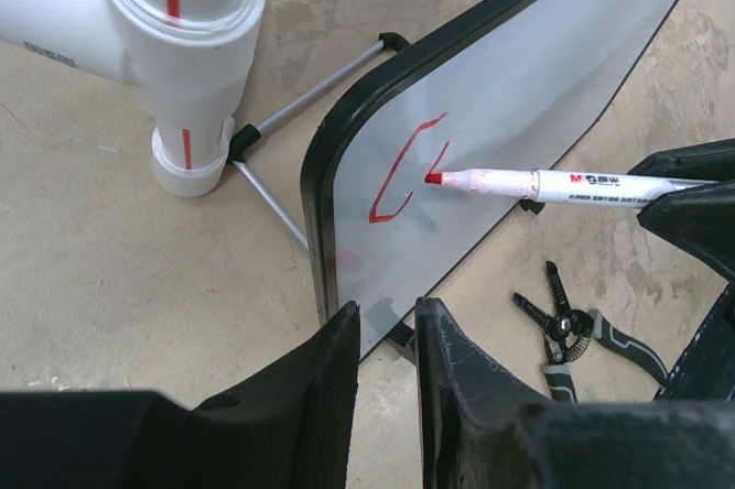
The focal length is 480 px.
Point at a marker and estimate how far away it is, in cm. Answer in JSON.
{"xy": [613, 191], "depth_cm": 14.0}
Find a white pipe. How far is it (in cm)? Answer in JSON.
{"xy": [146, 21], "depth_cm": 9.6}
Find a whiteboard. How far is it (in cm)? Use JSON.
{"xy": [496, 109], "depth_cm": 14.8}
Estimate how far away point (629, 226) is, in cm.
41.9
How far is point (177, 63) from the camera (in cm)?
10.9
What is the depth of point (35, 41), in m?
0.110
